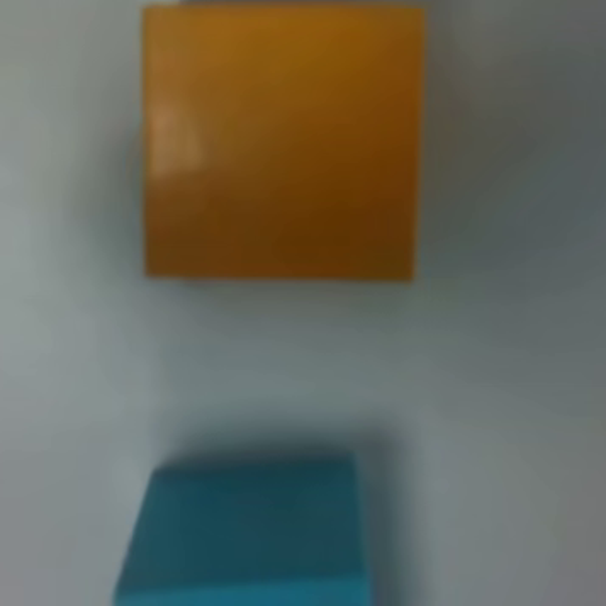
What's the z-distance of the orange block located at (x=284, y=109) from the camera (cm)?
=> Around 15.7 cm.
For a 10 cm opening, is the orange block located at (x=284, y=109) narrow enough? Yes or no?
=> yes
